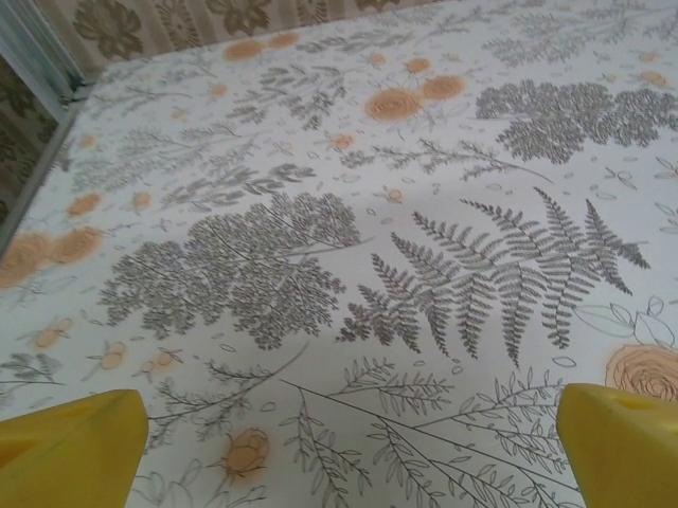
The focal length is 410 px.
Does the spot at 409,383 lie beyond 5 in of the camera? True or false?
True.
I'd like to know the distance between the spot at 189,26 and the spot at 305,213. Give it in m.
0.315 m.
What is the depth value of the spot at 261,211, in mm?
264 mm.
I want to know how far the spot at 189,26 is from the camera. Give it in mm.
436 mm.
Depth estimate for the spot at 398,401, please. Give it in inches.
7.1 in.
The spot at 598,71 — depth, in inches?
11.8 in.
